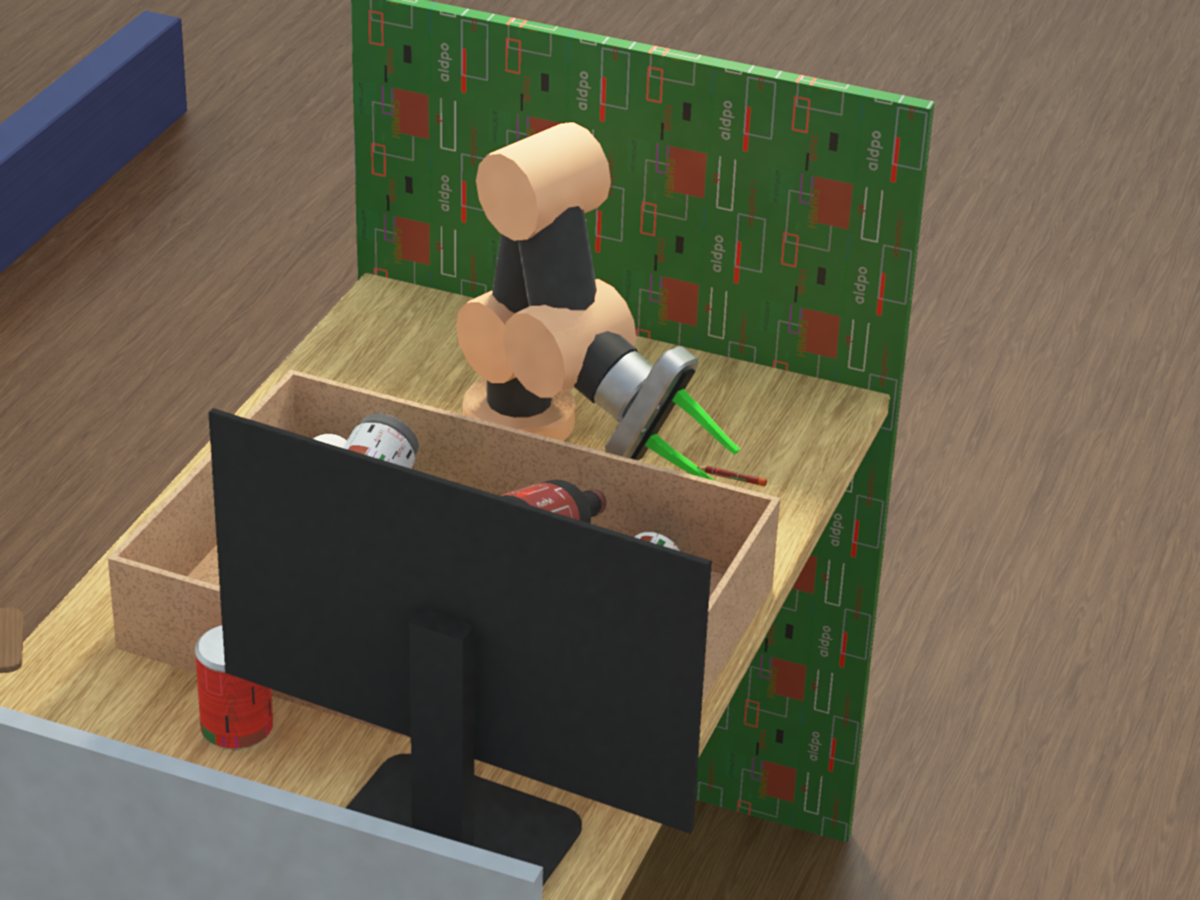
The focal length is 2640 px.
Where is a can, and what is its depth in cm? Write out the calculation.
Position in the image: (229, 699)
Endpoints: (198, 689), (260, 685)
Size in the image = √((260 - 198)² + (689 - 685)²) = 62 px
Real size ≈ 6.3 cm
Distance from the camera = focal length · real size / size in the image = 2640 · 6.3 / 62 = 268.3 cm
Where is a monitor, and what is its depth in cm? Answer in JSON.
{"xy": [462, 638], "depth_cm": 240.1}
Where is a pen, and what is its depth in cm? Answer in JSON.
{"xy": [734, 475], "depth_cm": 292.5}
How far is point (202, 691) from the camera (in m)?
2.658
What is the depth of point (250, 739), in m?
2.681
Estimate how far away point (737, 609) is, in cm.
281.6
